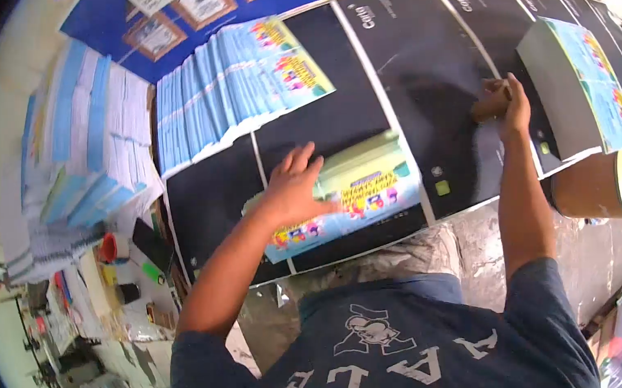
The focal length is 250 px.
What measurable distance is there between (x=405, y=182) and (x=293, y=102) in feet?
0.872

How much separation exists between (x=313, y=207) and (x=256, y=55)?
1.232ft

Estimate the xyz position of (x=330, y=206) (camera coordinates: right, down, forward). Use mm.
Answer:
(30, 20, 394)

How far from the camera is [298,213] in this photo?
0.364 m

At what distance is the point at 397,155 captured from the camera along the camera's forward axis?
0.401m

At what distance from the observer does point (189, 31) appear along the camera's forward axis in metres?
0.487

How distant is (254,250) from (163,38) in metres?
0.578

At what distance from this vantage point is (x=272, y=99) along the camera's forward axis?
477 millimetres

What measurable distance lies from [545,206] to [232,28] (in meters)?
0.755

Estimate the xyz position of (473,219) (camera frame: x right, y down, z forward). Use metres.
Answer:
(0.808, 0.124, 1.063)

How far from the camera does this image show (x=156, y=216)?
21.11 inches

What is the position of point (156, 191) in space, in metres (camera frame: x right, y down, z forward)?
(-0.389, -0.010, 0.543)

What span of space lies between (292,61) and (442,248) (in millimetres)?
508

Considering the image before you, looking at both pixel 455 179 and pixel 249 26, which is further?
pixel 249 26

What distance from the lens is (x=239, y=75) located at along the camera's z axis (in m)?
0.489

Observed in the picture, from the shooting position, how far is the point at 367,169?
0.411m

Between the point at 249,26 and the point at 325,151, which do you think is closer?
the point at 325,151

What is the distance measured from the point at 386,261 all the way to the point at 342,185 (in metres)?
0.185

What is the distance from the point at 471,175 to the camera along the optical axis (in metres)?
0.416

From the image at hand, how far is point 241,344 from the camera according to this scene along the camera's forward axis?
4.290 feet
